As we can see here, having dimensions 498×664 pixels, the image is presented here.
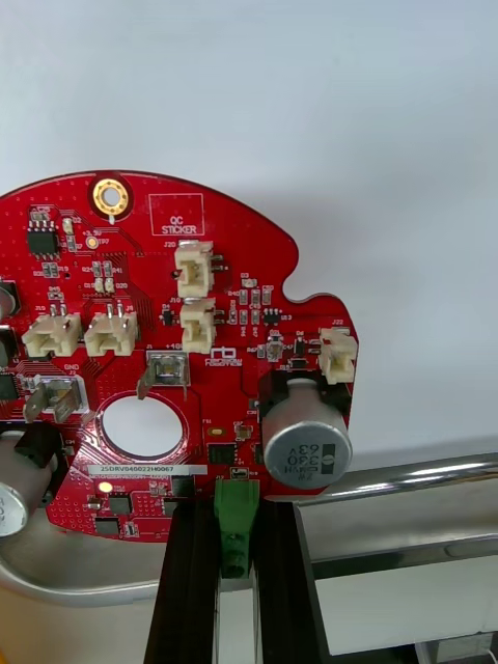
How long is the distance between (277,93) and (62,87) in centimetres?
5.7

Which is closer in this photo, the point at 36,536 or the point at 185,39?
the point at 185,39

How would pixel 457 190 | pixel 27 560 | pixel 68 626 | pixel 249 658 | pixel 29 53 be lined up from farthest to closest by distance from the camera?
pixel 249 658 > pixel 68 626 > pixel 27 560 > pixel 457 190 > pixel 29 53

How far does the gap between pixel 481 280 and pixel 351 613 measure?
19.2 centimetres

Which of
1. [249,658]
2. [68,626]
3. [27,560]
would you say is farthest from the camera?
[249,658]

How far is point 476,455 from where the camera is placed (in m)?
0.171

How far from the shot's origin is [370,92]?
0.112 meters

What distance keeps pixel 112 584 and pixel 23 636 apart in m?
0.100

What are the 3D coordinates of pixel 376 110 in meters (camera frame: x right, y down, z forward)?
(0.039, -0.060, 0.114)

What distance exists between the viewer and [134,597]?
14.9 cm

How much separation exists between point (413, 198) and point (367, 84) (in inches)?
1.41

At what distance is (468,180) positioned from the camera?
0.124 metres

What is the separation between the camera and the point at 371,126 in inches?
4.57

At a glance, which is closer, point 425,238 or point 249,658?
point 425,238

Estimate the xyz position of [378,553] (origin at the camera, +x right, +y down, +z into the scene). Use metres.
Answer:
(0.052, 0.086, 0.150)

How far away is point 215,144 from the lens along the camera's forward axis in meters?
0.115

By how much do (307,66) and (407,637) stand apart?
290 mm

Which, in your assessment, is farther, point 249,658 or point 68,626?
point 249,658

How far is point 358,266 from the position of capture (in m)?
0.133

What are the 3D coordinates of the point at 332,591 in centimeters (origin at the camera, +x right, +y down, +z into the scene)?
(4.9, 14.1, 21.0)

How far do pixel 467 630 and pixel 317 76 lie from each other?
0.297 m

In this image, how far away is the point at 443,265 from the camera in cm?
13.5

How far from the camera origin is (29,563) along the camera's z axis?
0.483 feet
